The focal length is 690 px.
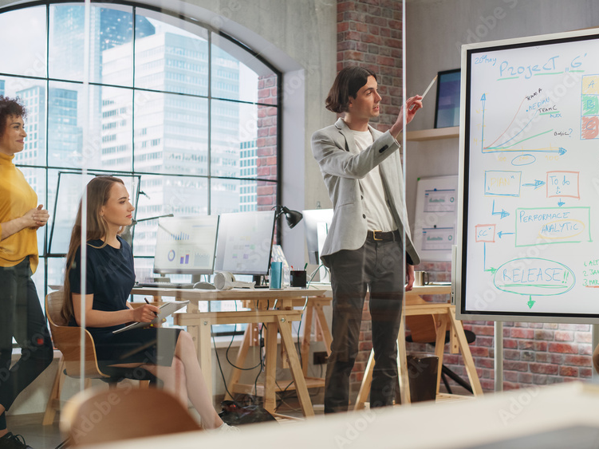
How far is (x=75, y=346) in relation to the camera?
305 cm

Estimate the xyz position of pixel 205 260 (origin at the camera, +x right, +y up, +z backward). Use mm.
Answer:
(-465, -178, -3414)

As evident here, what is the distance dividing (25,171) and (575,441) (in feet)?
10.5

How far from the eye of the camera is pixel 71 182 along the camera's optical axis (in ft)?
10.4

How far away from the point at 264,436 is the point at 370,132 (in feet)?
10.6

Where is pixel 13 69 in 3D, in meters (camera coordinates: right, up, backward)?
(-1.31, 0.71, -3.19)

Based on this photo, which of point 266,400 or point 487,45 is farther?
point 266,400

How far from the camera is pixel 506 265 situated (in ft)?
9.38

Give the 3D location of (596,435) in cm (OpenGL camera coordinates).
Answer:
(16, -11, -36)

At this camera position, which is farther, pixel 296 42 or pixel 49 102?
pixel 296 42

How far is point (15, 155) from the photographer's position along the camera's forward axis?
127 inches

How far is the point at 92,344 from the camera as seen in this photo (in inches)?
119

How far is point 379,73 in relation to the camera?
13.3 feet

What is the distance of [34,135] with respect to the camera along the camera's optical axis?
10.5 feet

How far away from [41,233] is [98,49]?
0.91 meters

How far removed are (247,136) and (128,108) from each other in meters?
0.63

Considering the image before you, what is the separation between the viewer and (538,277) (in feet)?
9.22

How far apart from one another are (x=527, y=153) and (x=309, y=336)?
4.73ft

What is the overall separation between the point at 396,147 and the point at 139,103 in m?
1.25

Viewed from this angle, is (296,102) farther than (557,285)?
Yes

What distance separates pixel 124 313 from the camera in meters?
3.05
